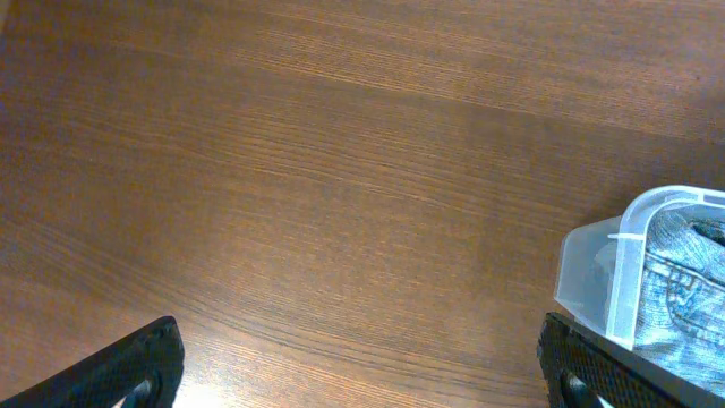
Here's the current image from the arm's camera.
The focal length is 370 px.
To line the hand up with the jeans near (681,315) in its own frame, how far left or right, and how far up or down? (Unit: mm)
Right 186 millimetres, then down 79 millimetres.

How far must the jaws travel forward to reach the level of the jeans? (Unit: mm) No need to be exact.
~91 millimetres.

